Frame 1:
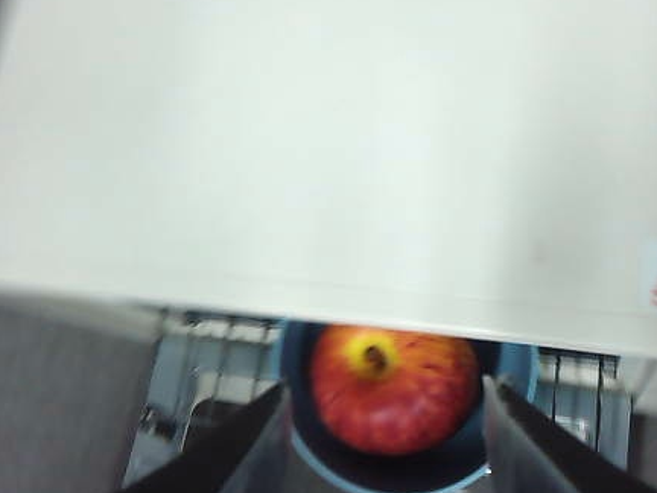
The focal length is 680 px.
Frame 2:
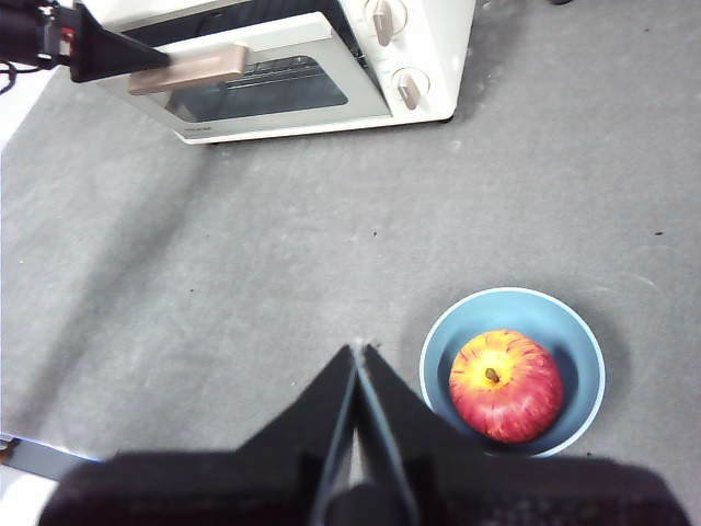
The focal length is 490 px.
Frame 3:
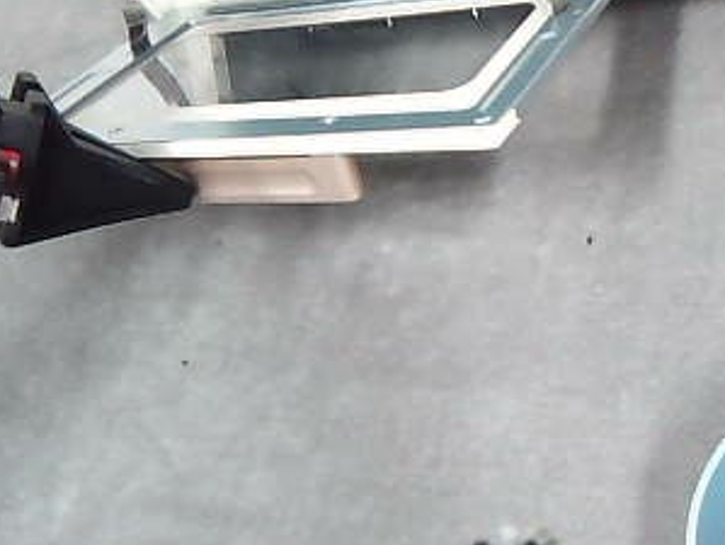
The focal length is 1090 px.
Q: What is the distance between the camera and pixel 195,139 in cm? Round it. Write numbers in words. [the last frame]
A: Fifty-two centimetres.
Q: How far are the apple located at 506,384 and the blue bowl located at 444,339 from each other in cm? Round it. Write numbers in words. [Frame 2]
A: Six centimetres.
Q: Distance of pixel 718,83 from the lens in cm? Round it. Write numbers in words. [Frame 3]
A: Fifty centimetres.
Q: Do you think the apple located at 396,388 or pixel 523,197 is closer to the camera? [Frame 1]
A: Pixel 523,197.
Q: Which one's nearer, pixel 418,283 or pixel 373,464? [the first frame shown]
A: Pixel 418,283.
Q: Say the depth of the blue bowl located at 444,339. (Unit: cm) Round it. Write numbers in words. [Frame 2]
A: Thirty-seven centimetres.
